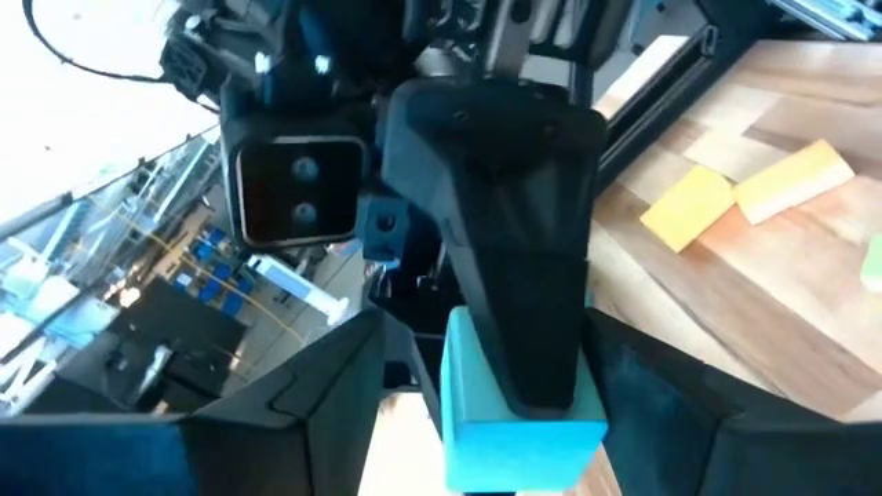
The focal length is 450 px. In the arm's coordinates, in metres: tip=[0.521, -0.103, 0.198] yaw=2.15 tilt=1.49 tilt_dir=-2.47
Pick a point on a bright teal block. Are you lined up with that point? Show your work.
Bright teal block: at (521, 422)
Going straight down, the gripper lands at: (485, 329)
Offset right in the picture ≈ 0.004 m
Offset up in the picture ≈ -0.030 m
Picture right, in the arm's axes = (cos(yaw), sin(yaw)) = (cos(2.15), sin(2.15)) = (-0.547, 0.837)
Picture up, in the arm's axes = (-sin(yaw), cos(yaw)) = (-0.837, -0.547)
Move = offset right * picture right + offset up * picture up = 0.004 * (-0.547, 0.837) + (-0.030) * (-0.837, -0.547) = (0.023, 0.020) m
New position = tip + move = (0.521, -0.103) + (0.023, 0.020) = (0.544, -0.083) m
Distance to move = sqrt(0.023^2 + 0.020^2) = 0.030 m
Lined up (within 0.02 m)? 0.030 >= 0.02, so no
